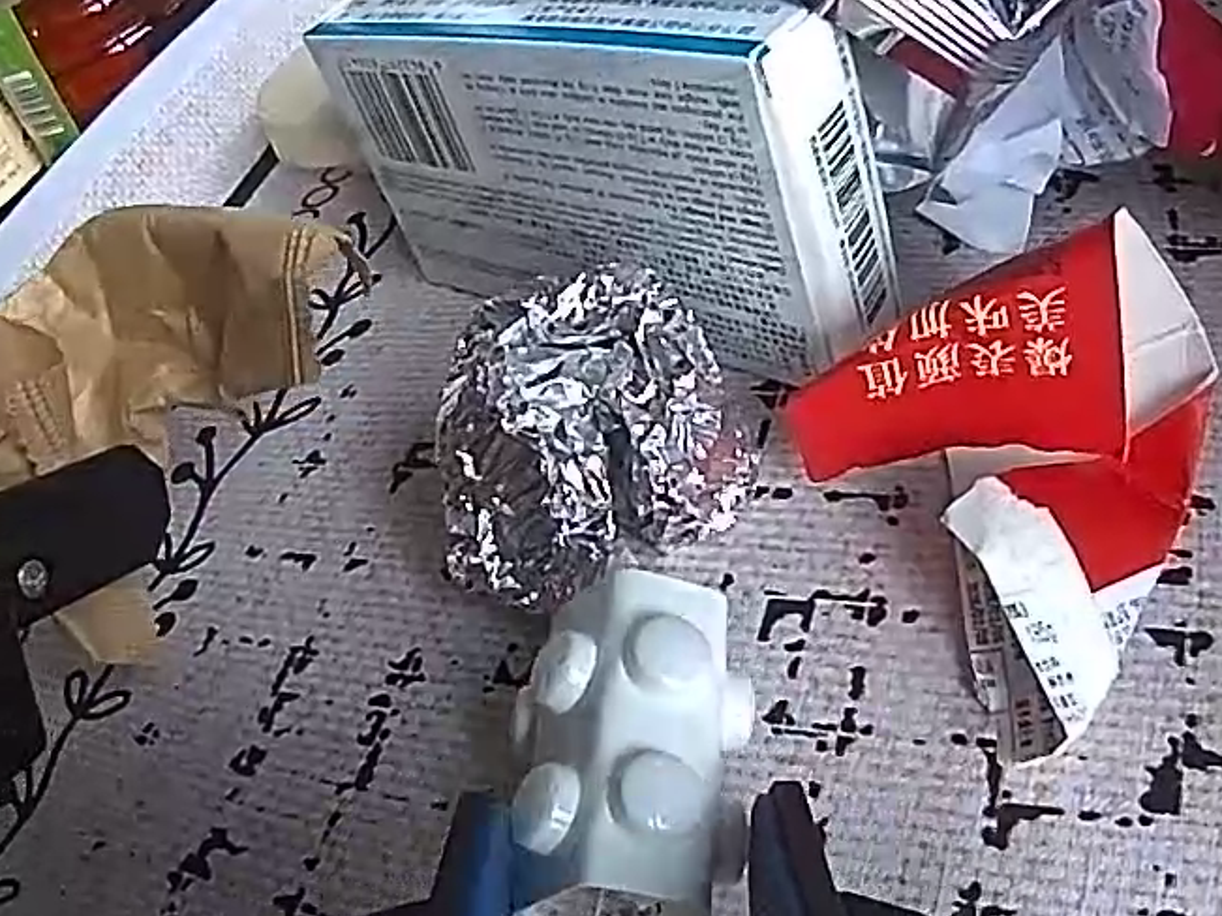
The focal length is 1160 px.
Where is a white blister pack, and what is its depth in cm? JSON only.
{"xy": [631, 736], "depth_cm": 12.4}
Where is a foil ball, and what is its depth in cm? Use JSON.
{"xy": [575, 436], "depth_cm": 15.0}
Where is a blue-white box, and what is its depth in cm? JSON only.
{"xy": [622, 136], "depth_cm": 16.4}
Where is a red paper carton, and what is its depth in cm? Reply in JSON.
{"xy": [1016, 380], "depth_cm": 14.8}
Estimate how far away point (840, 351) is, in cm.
17.2
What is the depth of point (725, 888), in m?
0.13
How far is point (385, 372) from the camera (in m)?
0.22
